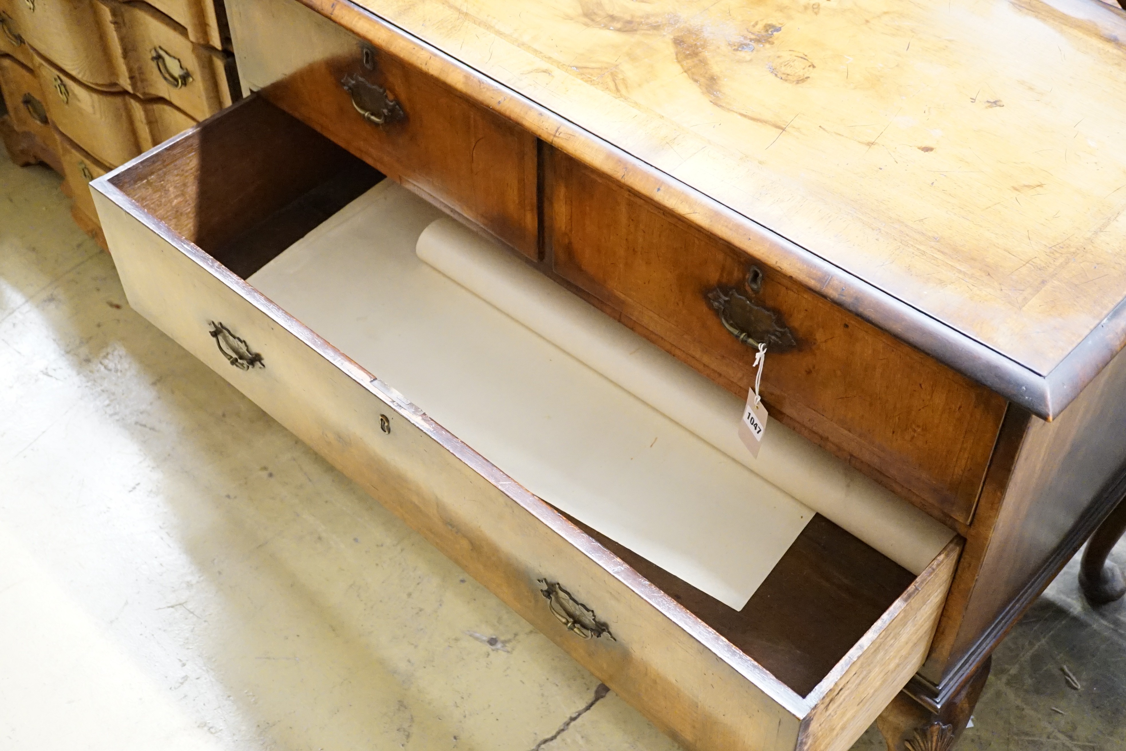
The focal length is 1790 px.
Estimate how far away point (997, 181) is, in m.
1.608
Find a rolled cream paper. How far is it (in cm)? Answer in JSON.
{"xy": [528, 401], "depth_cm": 199.3}
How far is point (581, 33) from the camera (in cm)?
176.6
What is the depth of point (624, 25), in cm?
177.7
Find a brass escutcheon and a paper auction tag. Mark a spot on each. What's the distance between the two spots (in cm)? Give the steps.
Brass escutcheon: pixel (751, 315), depth ≈ 166.6 cm
Paper auction tag: pixel (755, 409), depth ≈ 172.4 cm
Offset in the image plane ≈ 8.8 cm
Depth offset = 172.4 − 166.6 = 5.8 cm
Distance = √(offset in the image plane² + depth offset²) = √(8.8² + 5.8²) = 10.5 cm
